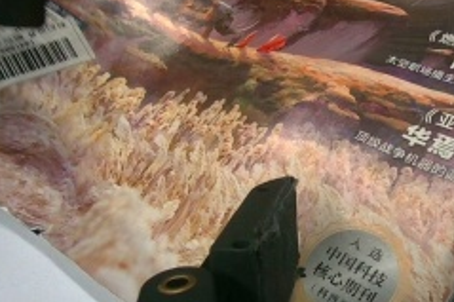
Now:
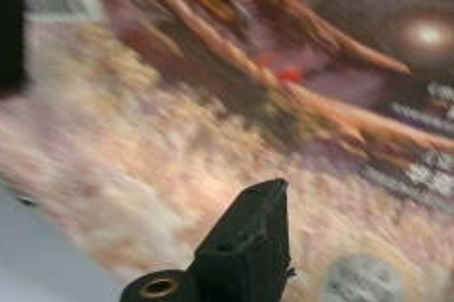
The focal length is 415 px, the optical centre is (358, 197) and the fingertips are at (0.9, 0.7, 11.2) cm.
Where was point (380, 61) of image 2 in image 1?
[374, 8]
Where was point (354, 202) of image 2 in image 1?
[344, 172]
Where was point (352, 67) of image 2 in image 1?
[342, 20]
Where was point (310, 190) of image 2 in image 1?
[295, 162]
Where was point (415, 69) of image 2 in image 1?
[413, 11]
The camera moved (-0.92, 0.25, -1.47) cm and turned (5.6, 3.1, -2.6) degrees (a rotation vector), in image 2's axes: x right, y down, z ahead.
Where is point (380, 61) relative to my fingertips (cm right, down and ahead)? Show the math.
Match in image 1: (374, 8)
Lens distortion: small
Without the rotation = (374, 8) rotated by (-5.6, -3.1, 2.6) degrees = (359, 56)
Parallax in x = 359 − 380 = -21 px
Pixels from centre = 359 − 358 = 1 px
Depth = (focal length × move right − pixels from centre × move ahead) / parallax = (415 × (-0.92) − 1 × (-1.47)) / (-21) = (-381.8 − (-1.47)) / (-21) = -380.33 / (-21) = 18.1 cm
Right of the camera = (x − centre x) × depth / focal length = (380 − 358) × 18.1 / 415 = 1.0 cm
Down from the camera = (y − centre y) × depth / focal length = (61 − 197) × 18.1 / 415 = -5.9 cm
Offset = (right, down, depth) − fingertips = (1.0, -5.9, 18.1) − (0.9, 0.7, 11.2) = (0.1, -6.6, 6.9) cm
Is that point where the fingertips would close? no
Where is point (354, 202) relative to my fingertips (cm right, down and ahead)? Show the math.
Match in image 1: (344, 172)
Lens distortion: small
Without the rotation = (344, 172) rotated by (-5.6, -3.1, 2.6) degrees = (322, 211)
Parallax in x = 322 − 354 = -32 px
Pixels from centre = 322 − 358 = -36 px
Depth = (focal length × move right − pixels from centre × move ahead) / parallax = (415 × (-0.92) − (-36) × (-1.47)) / (-32) = (-381.8 − 52.92) / (-32) = -434.72 / (-32) = 13.6 cm
Right of the camera = (x − centre x) × depth / focal length = (354 − 358) × 13.6 / 415 = -0.1 cm
Down from the camera = (y − centre y) × depth / focal length = (202 − 197) × 13.6 / 415 = 0.2 cm
Offset = (right, down, depth) − fingertips = (-0.1, 0.2, 13.6) − (0.9, 0.7, 11.2) = (-1.0, -0.5, 2.4) cm
Is that point where the fingertips would close? no
